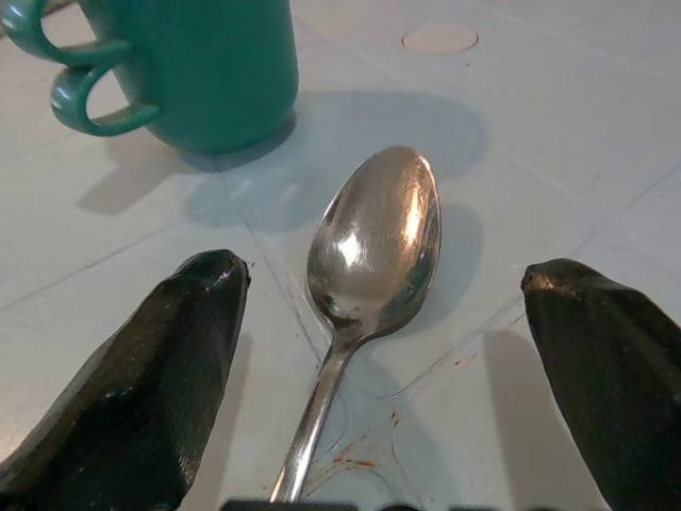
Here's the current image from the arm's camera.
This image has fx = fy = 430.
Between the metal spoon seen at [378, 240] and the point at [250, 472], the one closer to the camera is the point at [250, 472].
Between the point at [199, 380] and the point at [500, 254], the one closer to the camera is the point at [199, 380].
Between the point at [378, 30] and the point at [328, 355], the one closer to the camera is the point at [328, 355].
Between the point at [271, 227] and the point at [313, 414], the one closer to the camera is the point at [313, 414].
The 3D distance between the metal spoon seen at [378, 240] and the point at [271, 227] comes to 0.053m.
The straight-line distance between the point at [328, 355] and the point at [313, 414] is 0.018m.
